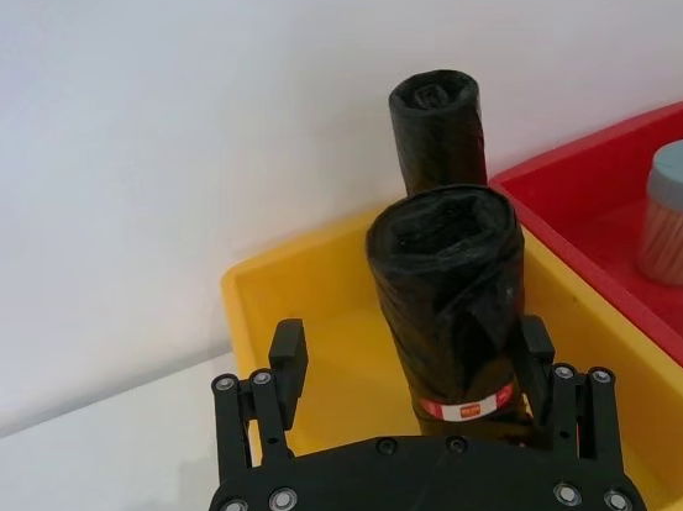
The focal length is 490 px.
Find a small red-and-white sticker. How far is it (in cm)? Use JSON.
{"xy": [465, 411], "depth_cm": 18.1}
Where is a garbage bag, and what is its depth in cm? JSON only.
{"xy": [435, 105], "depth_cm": 22.4}
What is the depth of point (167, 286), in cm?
30.8
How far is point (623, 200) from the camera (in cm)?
38.9
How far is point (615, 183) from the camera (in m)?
0.375
